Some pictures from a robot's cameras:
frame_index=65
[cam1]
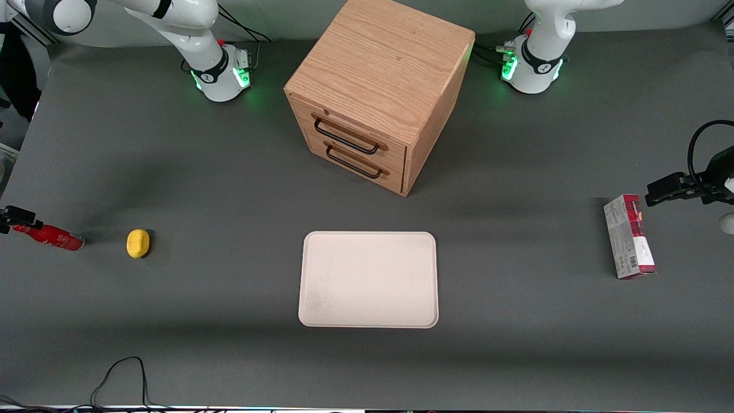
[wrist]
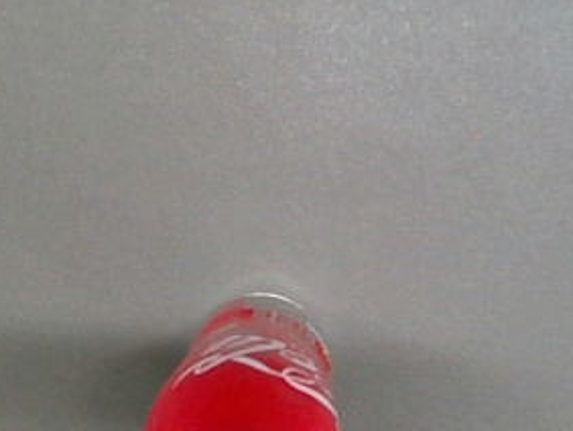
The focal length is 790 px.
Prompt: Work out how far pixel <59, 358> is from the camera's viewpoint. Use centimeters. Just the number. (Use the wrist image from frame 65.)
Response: 29.6

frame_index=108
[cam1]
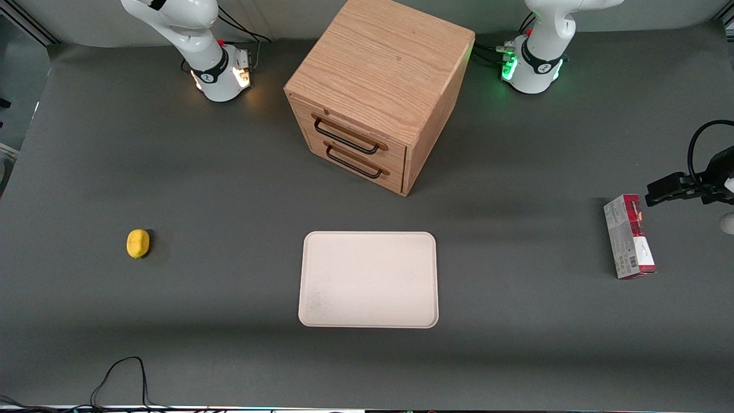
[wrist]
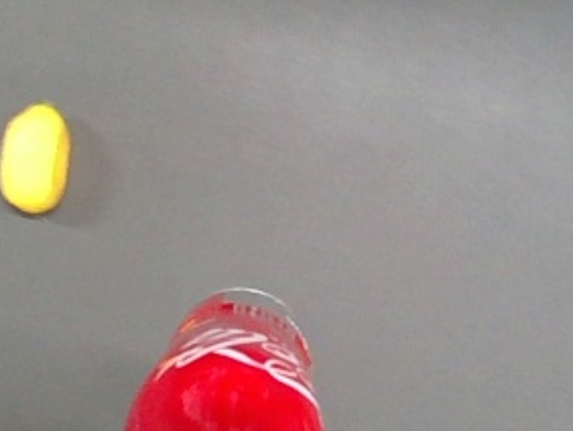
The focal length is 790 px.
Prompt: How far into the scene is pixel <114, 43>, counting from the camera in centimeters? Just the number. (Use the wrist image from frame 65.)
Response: 29.0

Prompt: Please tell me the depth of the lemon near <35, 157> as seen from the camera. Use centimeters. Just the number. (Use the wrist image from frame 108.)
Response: 60.1

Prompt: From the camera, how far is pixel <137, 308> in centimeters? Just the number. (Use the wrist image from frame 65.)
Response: 29.5

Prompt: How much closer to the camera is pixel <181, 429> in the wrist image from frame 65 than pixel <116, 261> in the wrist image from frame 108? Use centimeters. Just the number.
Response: 48.6

